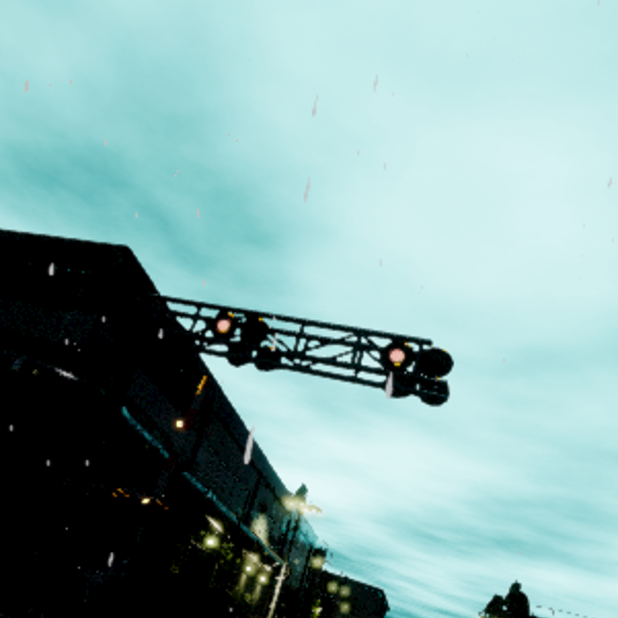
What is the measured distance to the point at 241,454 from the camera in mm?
34540

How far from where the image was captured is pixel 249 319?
15.7m

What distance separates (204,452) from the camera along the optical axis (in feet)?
94.1

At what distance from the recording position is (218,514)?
2820 centimetres

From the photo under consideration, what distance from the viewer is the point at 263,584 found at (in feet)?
144

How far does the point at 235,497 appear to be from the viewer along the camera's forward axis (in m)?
35.1

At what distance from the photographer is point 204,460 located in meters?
29.8
